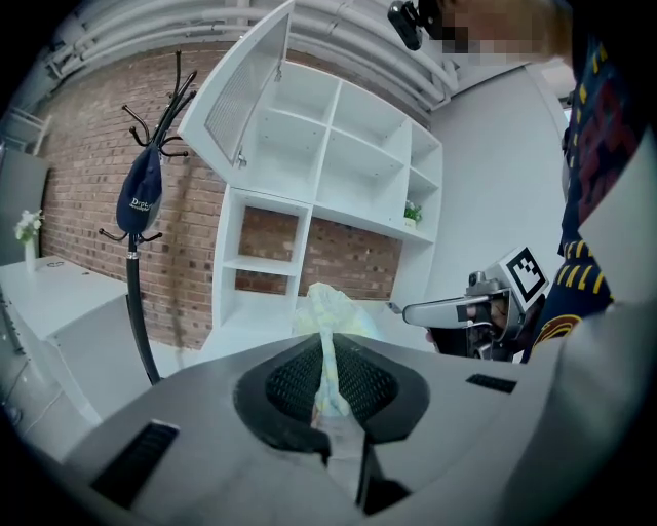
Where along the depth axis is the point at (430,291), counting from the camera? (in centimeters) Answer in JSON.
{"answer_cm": 109}

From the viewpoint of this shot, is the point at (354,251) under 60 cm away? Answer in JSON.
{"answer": false}

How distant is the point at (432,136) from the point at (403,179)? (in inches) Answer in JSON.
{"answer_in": 18}

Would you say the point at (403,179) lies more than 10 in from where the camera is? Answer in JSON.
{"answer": true}

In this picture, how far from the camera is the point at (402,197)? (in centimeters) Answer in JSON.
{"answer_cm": 66}

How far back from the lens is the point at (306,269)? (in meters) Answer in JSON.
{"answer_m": 0.89}

